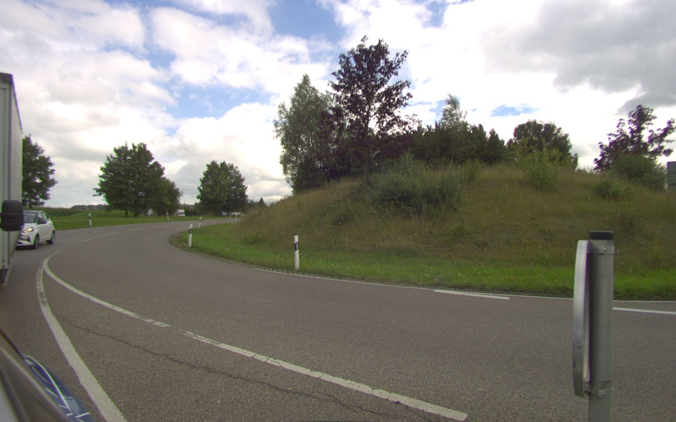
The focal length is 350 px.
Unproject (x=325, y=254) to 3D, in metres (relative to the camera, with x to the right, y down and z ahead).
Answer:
(-0.30, 1.79, 14.53)

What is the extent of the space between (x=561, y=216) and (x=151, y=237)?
22.4 meters

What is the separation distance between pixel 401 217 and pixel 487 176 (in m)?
6.28

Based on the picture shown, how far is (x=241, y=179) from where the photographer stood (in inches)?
2965

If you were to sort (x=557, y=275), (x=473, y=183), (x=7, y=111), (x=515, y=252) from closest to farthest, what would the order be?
(x=7, y=111) < (x=557, y=275) < (x=515, y=252) < (x=473, y=183)

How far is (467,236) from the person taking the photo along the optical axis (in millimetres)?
13334

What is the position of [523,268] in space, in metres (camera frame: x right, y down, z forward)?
(6.06, 1.81, 11.16)

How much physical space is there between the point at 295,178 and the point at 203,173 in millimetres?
45274

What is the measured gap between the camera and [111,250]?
48.4ft

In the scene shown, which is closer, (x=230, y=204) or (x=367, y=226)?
(x=367, y=226)

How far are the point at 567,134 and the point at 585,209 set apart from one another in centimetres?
3366

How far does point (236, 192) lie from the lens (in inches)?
2736

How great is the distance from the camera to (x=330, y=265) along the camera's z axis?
40.5ft

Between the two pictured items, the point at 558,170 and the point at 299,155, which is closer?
the point at 558,170

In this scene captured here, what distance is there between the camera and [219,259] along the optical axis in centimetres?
1354

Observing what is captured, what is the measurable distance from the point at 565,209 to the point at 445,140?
14.3 meters

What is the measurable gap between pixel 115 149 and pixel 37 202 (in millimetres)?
18255

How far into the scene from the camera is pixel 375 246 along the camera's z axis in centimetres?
1403

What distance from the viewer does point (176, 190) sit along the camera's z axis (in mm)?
66936

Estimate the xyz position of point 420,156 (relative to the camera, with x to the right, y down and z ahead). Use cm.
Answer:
(683, -403, 2744)

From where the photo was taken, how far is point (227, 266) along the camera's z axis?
37.6 ft

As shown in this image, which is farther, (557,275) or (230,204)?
(230,204)

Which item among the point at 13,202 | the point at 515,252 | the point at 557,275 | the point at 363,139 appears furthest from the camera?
the point at 363,139
